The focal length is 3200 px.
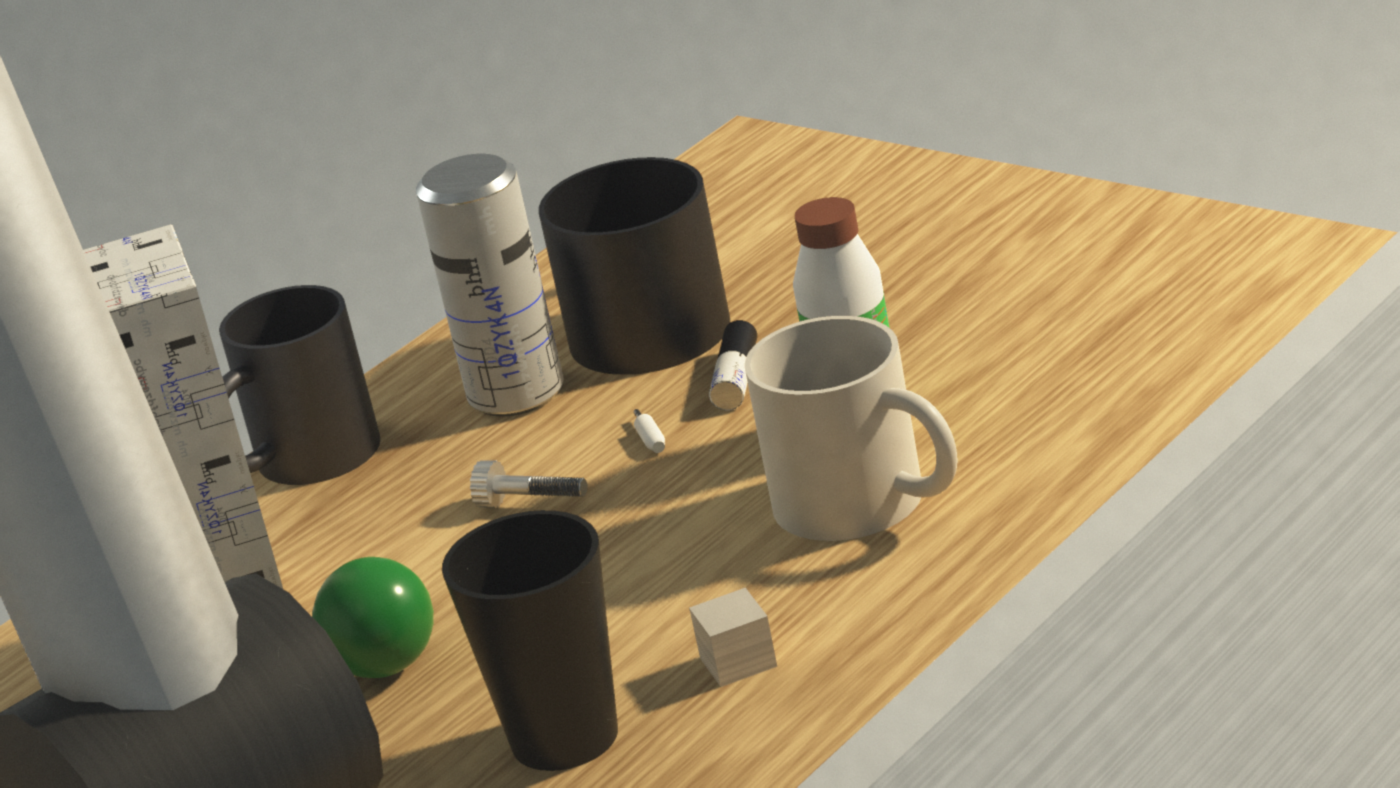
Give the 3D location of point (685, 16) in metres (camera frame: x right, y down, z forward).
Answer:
(-0.018, -0.479, 4.058)

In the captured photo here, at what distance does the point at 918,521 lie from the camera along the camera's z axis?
5.051 feet

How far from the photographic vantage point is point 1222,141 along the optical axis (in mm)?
3483

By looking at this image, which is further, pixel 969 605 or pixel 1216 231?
pixel 1216 231

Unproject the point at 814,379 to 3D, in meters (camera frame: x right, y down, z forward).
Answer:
(0.056, -0.007, 1.574)

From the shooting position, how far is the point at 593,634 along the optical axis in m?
1.388

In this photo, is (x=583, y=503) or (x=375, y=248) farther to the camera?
(x=375, y=248)

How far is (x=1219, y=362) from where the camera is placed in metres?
1.619

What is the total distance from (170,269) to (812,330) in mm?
314

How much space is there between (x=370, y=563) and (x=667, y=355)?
283 mm

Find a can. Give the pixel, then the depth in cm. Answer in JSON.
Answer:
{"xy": [490, 284], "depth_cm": 165.9}

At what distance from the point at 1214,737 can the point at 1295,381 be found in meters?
0.128

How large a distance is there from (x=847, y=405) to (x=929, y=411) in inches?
1.53

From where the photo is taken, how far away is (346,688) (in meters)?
1.262

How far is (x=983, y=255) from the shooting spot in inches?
69.50

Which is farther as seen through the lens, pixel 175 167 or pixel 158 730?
pixel 175 167

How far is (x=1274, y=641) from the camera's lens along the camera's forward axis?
3.757 feet

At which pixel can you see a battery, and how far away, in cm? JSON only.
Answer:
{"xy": [732, 365], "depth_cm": 167.0}

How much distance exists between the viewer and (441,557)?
5.215 feet
